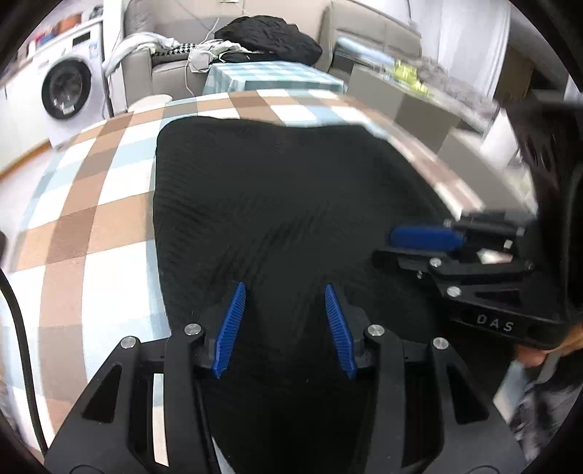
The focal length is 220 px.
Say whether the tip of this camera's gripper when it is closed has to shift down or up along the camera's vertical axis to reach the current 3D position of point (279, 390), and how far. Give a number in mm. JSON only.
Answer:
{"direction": "down", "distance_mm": 56}

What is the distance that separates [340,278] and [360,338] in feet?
0.241

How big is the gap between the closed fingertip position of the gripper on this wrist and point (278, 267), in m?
0.019

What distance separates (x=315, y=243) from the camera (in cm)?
16.3

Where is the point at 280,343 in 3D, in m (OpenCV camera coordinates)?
(0.000, 0.065, 0.117)

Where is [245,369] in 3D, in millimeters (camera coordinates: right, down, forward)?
(-20, 76, 104)

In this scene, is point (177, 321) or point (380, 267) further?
point (380, 267)

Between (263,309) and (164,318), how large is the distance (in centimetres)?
7.6

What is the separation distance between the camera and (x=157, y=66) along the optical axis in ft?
3.665

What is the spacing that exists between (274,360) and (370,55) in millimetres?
2826

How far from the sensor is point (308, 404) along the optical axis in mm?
100

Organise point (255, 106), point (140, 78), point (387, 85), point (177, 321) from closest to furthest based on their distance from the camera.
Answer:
1. point (177, 321)
2. point (255, 106)
3. point (387, 85)
4. point (140, 78)

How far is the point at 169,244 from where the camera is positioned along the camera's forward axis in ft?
0.462

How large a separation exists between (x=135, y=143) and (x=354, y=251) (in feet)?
1.084

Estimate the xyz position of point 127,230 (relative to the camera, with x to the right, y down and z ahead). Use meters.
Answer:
(-0.146, 0.000, 0.175)

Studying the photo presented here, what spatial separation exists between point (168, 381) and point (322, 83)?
132.7cm

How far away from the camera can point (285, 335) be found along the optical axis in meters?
0.119

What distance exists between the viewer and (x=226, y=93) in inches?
16.79

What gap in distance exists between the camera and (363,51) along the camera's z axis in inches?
69.78

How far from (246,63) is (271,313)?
1.573 metres

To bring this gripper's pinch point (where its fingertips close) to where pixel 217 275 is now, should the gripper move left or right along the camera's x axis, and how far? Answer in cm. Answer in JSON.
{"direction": "left", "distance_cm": 4.0}

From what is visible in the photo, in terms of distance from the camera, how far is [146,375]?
5.7 cm

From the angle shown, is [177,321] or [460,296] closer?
[460,296]

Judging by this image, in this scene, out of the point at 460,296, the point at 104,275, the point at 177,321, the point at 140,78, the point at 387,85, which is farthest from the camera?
the point at 140,78

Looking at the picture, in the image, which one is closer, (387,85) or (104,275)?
(104,275)

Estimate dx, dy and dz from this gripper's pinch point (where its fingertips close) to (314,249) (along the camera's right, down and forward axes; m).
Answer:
(0.024, -0.021, 0.029)

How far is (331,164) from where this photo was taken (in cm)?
22.3
